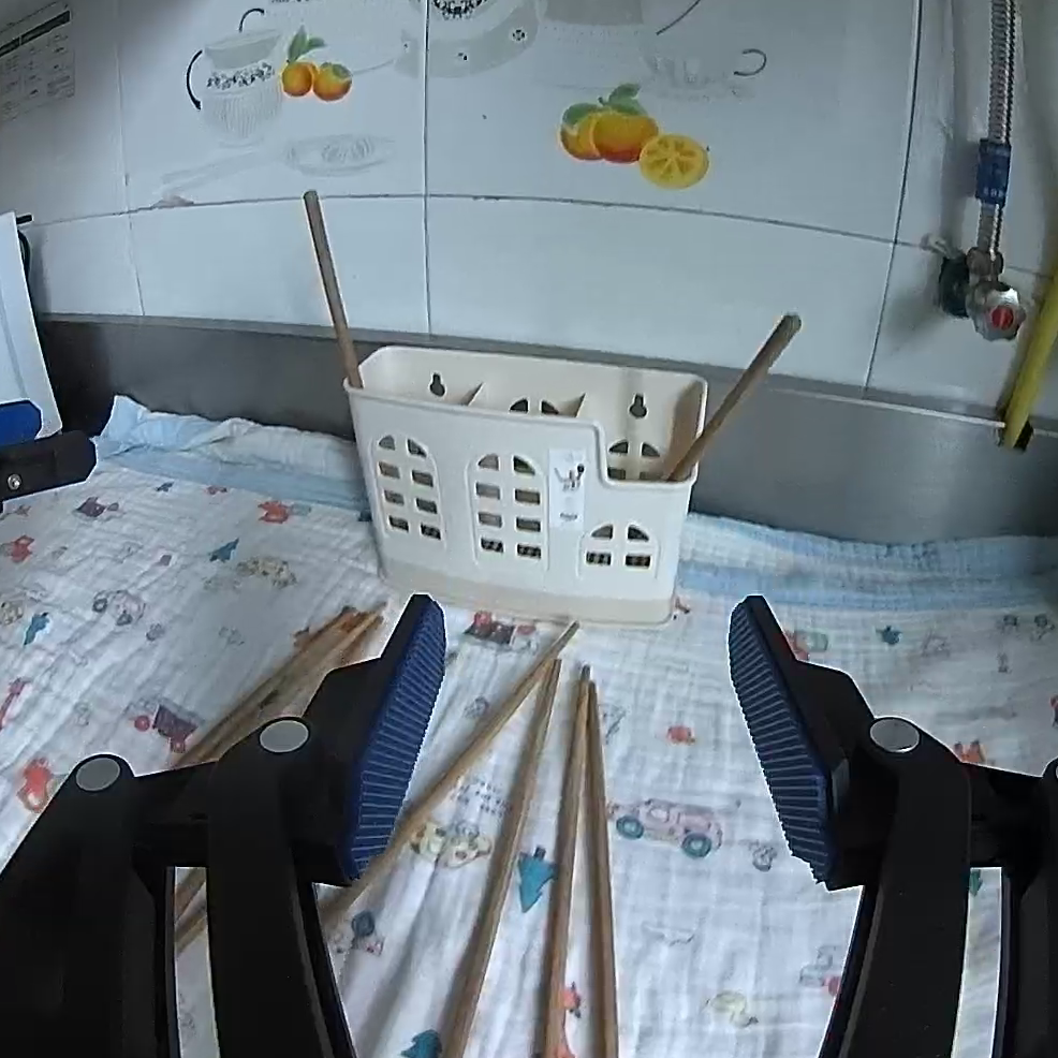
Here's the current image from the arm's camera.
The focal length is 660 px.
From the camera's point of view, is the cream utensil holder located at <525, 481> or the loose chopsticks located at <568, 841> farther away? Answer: The cream utensil holder.
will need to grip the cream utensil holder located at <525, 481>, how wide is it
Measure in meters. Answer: 0.187 meters.
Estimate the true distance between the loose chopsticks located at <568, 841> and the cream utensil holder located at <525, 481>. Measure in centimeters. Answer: 18.2 centimeters.
